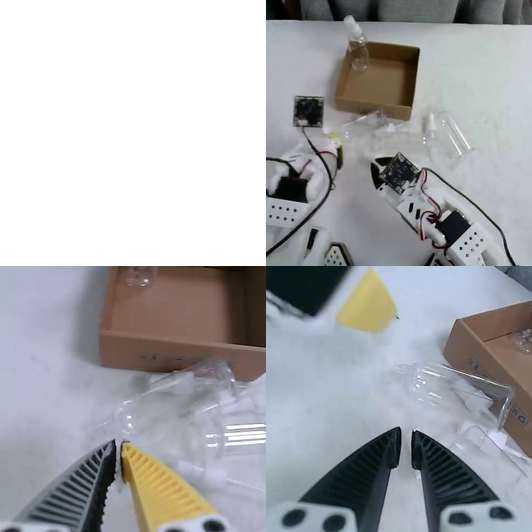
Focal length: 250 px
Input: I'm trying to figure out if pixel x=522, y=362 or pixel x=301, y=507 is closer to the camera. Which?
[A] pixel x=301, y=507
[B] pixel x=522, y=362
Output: A
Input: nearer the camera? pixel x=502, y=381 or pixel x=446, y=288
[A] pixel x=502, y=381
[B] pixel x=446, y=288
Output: A
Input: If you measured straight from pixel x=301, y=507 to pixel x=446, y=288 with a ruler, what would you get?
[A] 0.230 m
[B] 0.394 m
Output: B
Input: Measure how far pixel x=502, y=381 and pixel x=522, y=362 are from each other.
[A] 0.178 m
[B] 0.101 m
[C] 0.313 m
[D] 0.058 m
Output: B
